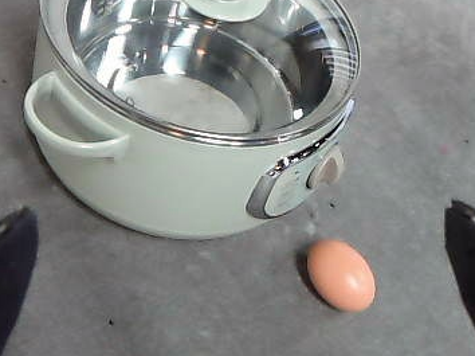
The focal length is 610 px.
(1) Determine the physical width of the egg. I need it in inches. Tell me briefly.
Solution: 2.3 inches or so.
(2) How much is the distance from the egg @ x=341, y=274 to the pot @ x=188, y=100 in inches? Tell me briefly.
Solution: Around 8.3 inches, point to point.
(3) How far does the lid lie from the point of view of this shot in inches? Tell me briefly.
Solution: About 21.9 inches.
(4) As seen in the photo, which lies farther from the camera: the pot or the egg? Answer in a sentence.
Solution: That would be the pot.
